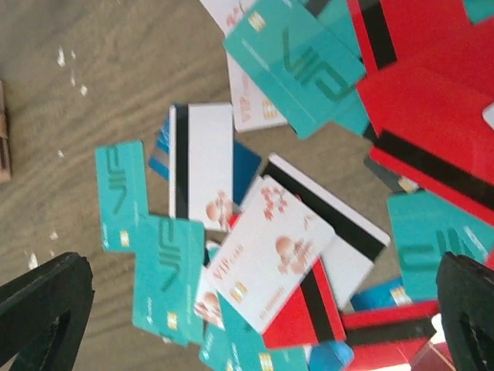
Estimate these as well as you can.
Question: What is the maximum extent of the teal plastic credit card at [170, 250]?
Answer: around 3.5 inches

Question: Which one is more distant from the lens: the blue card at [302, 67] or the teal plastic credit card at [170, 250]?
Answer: the teal plastic credit card

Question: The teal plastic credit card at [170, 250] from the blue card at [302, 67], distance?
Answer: around 6.3 inches

